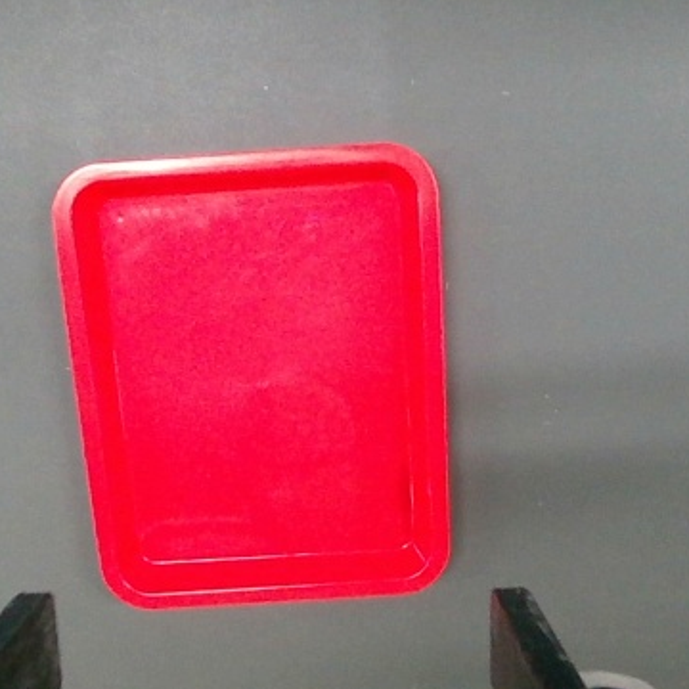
Is the red tray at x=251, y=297 inside 17 cm of the manipulator's finger tips?
Answer:
No.
